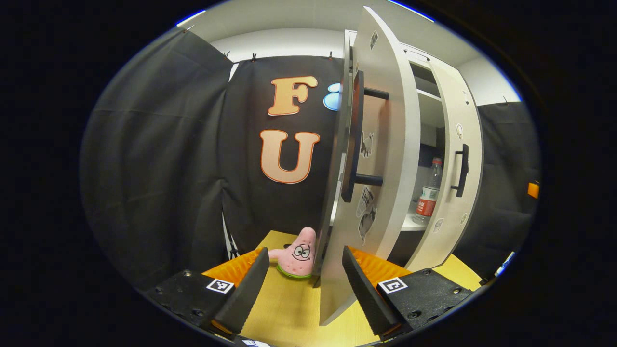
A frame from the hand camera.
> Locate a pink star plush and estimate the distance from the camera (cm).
(299, 253), 48cm
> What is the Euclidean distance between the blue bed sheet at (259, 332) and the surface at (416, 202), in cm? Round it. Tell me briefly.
I don't see the blue bed sheet anywhere in the frame.
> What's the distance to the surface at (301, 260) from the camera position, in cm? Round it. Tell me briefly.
About 47cm from the camera.
